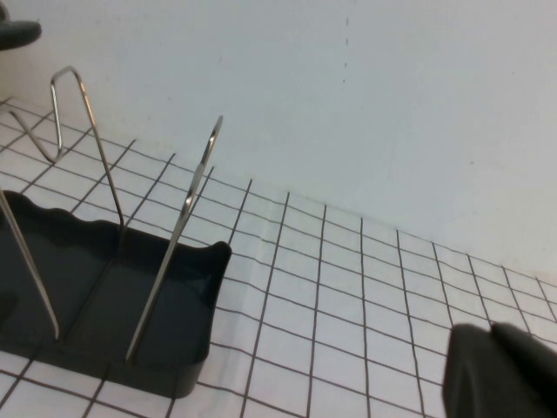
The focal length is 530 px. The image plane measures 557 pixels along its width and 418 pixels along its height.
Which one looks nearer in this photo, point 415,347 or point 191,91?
point 415,347

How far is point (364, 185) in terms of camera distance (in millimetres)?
639

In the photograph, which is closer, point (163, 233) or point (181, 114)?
point (163, 233)

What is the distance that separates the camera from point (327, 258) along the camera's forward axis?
0.566m

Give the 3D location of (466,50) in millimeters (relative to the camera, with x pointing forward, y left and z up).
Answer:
(541, -193, 173)

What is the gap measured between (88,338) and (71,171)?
0.222m

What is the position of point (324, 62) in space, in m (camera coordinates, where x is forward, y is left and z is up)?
(0.563, -0.050, 0.168)

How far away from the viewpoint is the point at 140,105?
0.613m

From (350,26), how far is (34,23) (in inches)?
11.61

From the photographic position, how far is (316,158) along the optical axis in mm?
626

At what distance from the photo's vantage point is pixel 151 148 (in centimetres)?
62.6

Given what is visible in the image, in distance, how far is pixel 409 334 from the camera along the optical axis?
509 millimetres

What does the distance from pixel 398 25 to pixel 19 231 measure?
404mm

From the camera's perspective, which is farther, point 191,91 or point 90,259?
point 191,91

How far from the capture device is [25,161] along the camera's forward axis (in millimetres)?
536

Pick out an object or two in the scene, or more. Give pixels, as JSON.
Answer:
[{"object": "rack", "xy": [180, 228]}]

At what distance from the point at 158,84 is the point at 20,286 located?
0.935 ft

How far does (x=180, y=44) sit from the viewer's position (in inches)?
22.43
